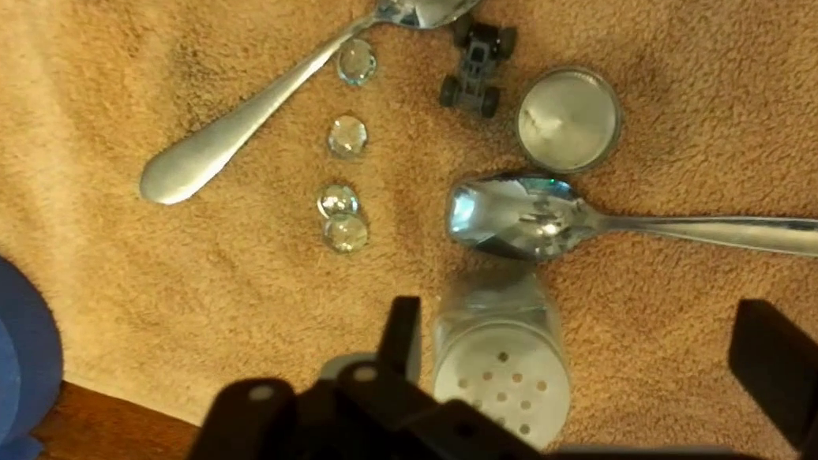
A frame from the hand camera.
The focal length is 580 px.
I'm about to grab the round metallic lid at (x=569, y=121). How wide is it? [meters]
Probably around 0.043m.
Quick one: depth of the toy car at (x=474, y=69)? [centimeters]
Estimated at 23.8cm.
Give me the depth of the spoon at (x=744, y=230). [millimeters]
Roughly 254mm.
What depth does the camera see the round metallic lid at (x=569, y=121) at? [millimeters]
About 251mm.
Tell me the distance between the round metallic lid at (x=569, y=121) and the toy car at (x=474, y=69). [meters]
Looks like 0.047m.
